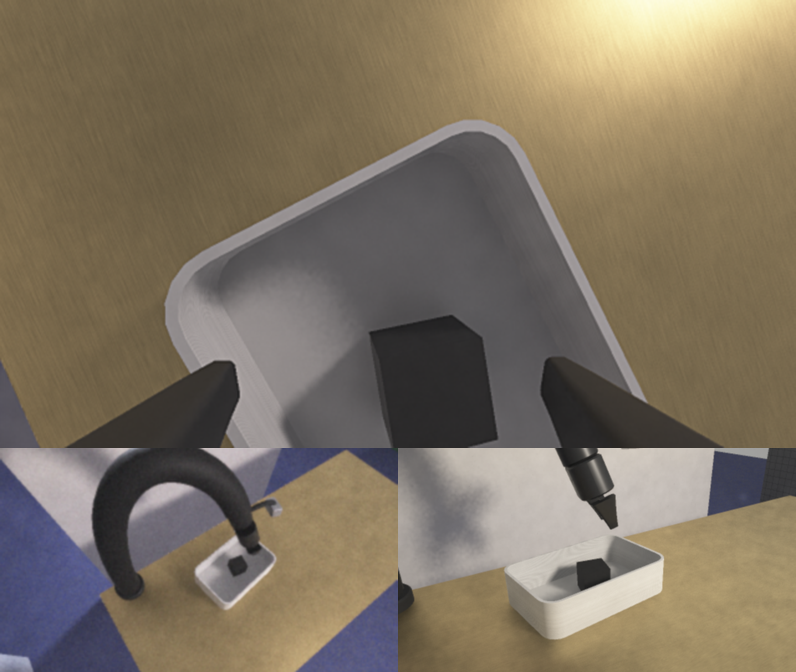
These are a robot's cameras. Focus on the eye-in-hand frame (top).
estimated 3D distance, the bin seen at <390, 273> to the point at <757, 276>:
9 inches
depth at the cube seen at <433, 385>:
7 inches
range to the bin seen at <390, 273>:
9 inches
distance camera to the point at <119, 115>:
8 inches
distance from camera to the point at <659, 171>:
10 inches
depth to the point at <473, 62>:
9 inches
